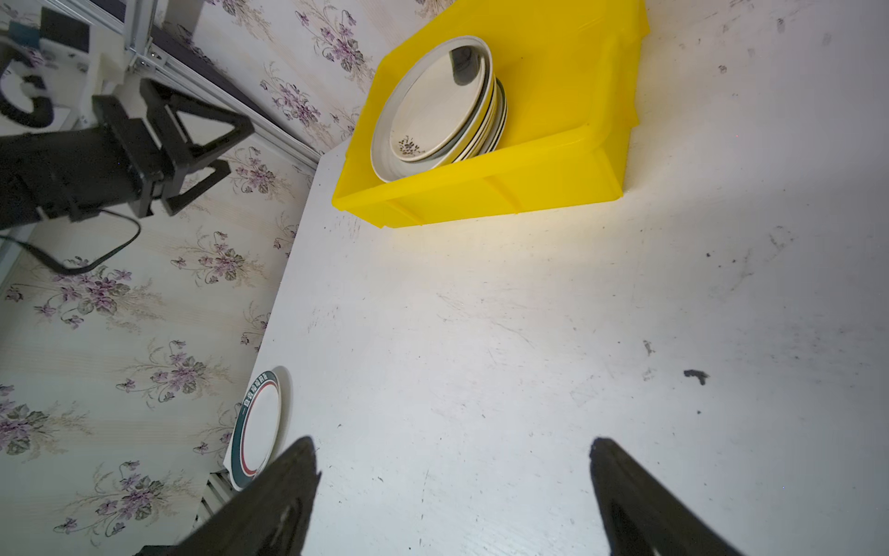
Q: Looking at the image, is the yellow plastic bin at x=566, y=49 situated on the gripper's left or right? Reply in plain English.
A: Aligning the TCP with the yellow plastic bin at x=566, y=49 requires a shift to the right.
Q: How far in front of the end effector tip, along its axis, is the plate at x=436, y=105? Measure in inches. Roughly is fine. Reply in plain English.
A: The fingertips would draw level with the plate at x=436, y=105 after a forward move of 15 in.
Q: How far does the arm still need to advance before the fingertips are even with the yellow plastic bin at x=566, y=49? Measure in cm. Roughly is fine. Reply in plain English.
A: The along-axis distance from the fingertips to the yellow plastic bin at x=566, y=49 works out to 37 cm.
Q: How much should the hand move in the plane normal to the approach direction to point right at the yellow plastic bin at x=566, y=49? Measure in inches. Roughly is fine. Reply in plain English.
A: In the gripper's frame, pointing the fingers straight at the yellow plastic bin at x=566, y=49 calls for a shift of 5 in right and 6 in up.
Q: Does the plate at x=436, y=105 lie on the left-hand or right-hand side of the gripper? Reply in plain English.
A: Relative to the end effector, the plate at x=436, y=105 falls on the left.
